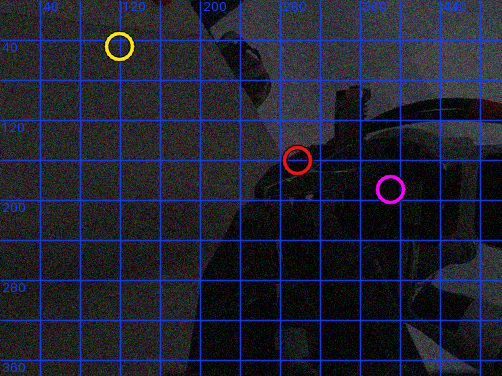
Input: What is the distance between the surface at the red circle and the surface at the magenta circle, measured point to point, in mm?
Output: Roughly 46 mm
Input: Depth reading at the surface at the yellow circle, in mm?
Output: Roughly 346 mm
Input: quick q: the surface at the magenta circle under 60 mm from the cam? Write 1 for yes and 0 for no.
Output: 0
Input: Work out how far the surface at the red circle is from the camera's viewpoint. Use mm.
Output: Roughly 122 mm
